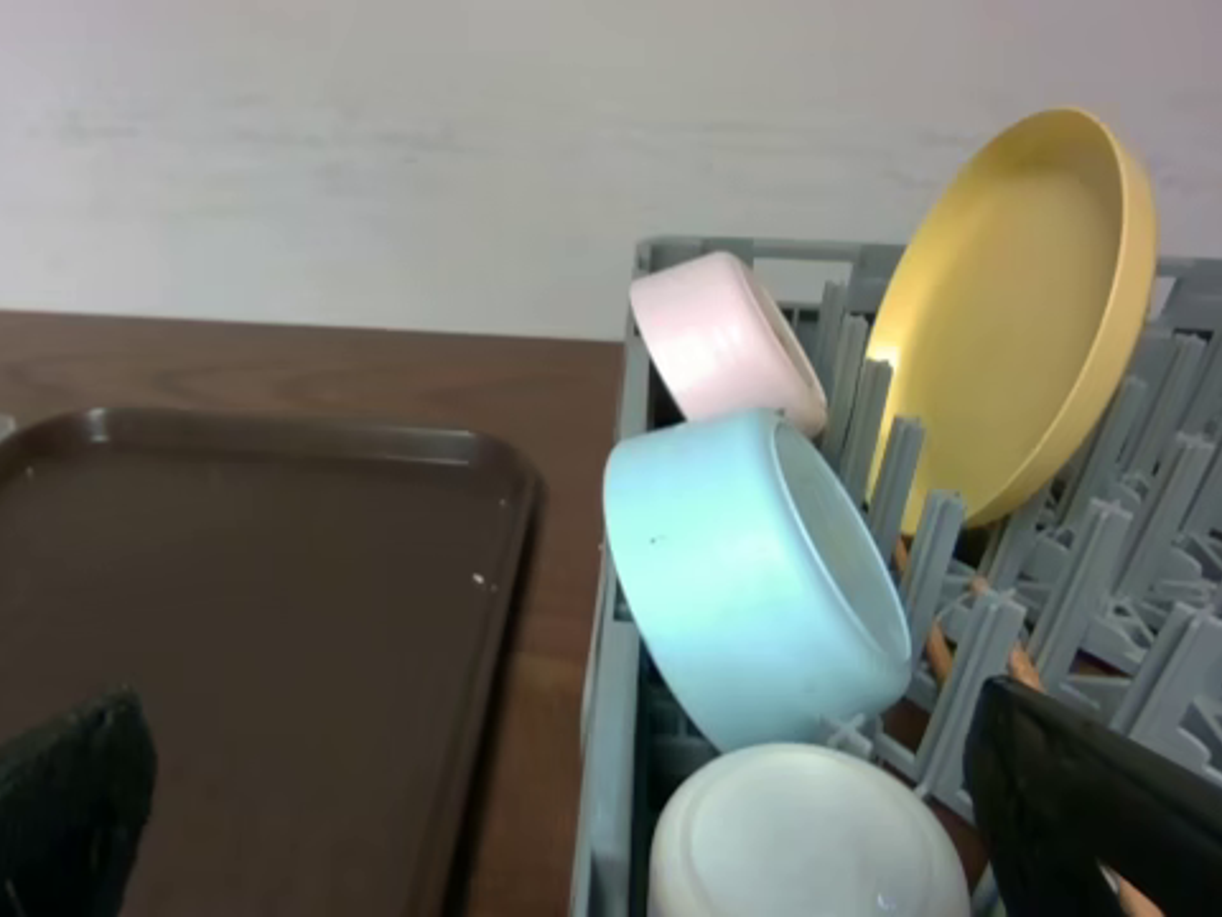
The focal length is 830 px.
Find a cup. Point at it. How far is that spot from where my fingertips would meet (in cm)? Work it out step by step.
Where the fingertips would meet: at (540, 758), depth ≈ 9.5 cm
Cup: at (793, 841), depth ≈ 15.4 cm
Forward = object depth - fingertip depth = 15.4 - 9.5 = 5.9 cm
Right of the fingertips ≈ 4.7 cm
Down from the fingertips ≈ 3.8 cm
Straight-line distance = √(forward² + right² + down²) = √(5.9² + 4.7² + 3.8²) = 8.4 cm
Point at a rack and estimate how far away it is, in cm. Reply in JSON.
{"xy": [609, 803], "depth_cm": 16.7}
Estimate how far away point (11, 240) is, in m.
0.63
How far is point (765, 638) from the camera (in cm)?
21.6
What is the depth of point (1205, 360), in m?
0.48
